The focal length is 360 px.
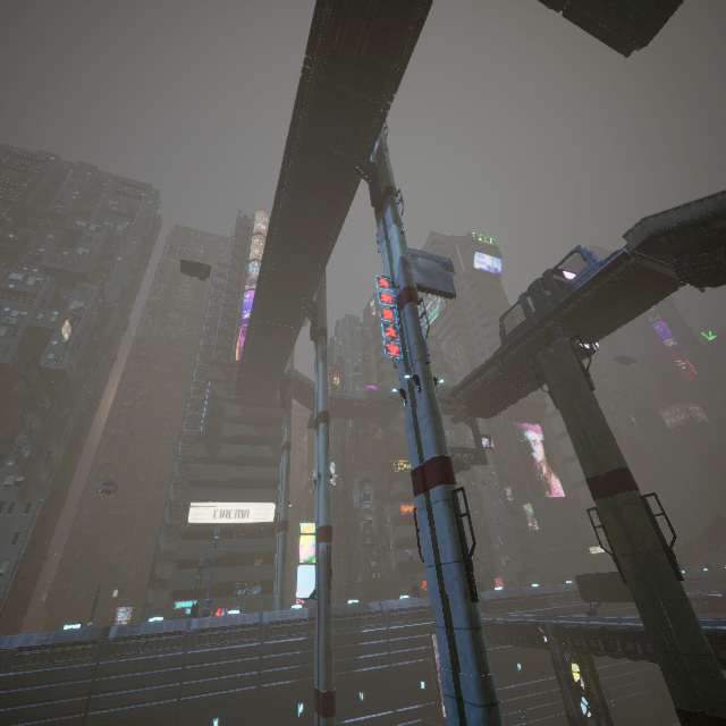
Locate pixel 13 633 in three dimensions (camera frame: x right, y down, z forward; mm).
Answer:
(-39225, 30325, 40688)

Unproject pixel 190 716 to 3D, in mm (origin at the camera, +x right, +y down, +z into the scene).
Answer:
(-13172, 26906, 27641)

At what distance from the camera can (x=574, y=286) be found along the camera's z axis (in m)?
23.5

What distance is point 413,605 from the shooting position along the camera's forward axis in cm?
3803

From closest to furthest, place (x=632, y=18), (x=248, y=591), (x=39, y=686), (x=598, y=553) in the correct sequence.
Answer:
(x=632, y=18) < (x=39, y=686) < (x=248, y=591) < (x=598, y=553)

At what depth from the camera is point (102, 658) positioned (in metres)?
27.7

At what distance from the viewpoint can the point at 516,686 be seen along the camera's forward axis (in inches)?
1459

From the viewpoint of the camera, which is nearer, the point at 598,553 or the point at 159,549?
the point at 159,549

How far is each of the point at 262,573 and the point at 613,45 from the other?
56789 mm

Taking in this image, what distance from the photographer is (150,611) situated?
136 feet

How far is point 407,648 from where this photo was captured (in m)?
35.4

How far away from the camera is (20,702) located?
2488 cm

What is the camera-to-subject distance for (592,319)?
2409 cm

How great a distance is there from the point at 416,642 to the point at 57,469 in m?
46.1

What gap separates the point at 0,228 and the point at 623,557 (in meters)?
82.5

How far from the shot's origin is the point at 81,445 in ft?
168

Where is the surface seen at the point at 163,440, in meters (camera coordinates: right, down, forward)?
(-39.97, 15.60, 72.88)

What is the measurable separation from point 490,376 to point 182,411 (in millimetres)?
68609

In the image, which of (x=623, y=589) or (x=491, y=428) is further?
(x=491, y=428)

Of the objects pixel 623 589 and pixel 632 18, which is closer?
pixel 632 18

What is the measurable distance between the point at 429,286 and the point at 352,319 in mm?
49503

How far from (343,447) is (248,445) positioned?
14.5 metres

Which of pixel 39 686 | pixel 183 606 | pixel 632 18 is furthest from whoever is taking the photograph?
pixel 183 606
